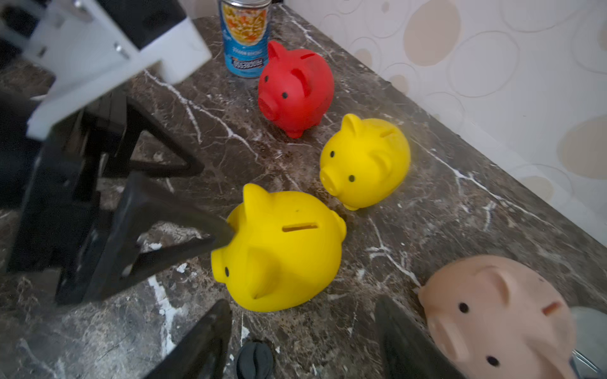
If we only count the gripper's forward direction, how far is the pig at pixel (296, 79) from the fingertips? A rough figure will do.
0.24 metres.
Tell me the sideways offset of the pale pink piggy bank relative to the end effector. A rough figure will do.
0.16 metres right.
left/right distance from the fingertips to the pig at pixel (296, 79)
A rough figure will do.
0.01 metres left.
Forward distance along the approach axis, fingertips to the pale pink piggy bank? A rough figure will do.
0.04 metres.
